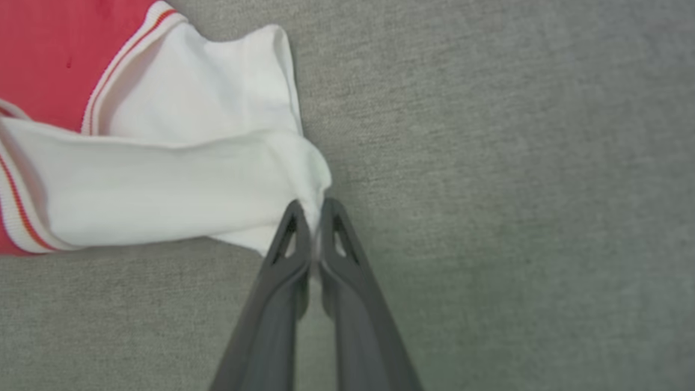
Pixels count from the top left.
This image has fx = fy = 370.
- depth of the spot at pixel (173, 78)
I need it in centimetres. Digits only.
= 13.4
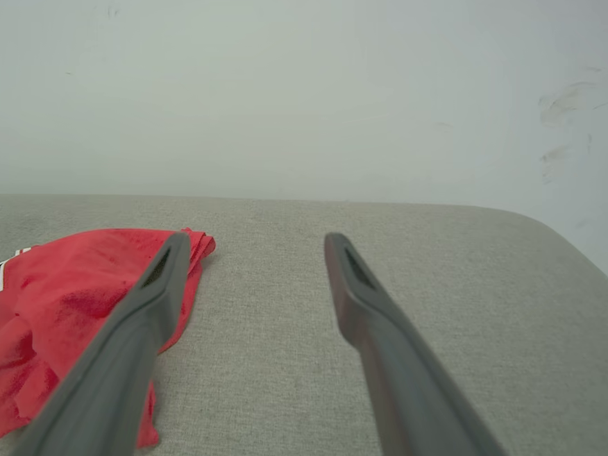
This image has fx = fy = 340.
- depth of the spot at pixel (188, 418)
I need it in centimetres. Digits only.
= 22.0
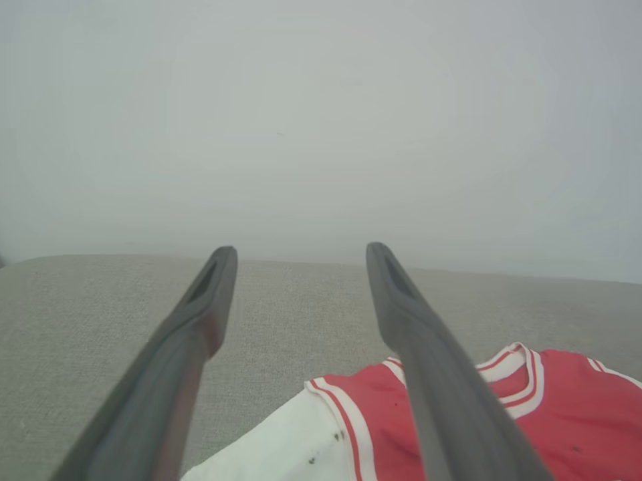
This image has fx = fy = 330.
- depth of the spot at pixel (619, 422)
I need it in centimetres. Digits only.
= 25.2
